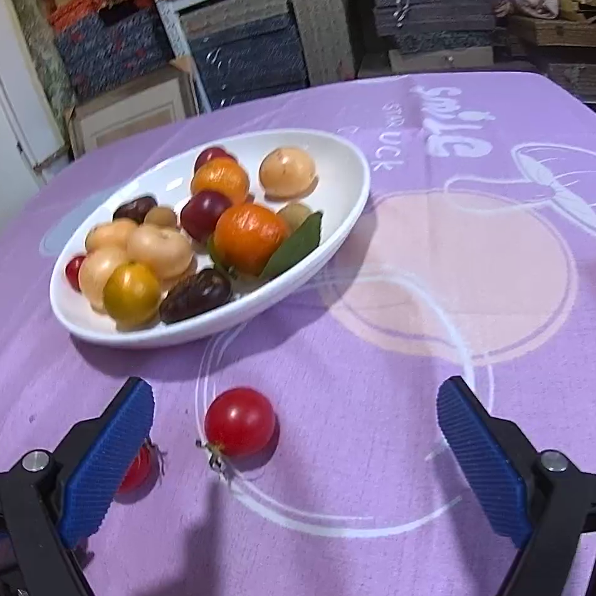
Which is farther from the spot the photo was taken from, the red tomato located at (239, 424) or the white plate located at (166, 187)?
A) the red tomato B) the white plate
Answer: B
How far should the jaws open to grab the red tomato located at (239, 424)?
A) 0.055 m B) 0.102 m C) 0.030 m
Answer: C
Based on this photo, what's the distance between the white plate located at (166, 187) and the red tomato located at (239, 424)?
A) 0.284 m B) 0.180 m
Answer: A
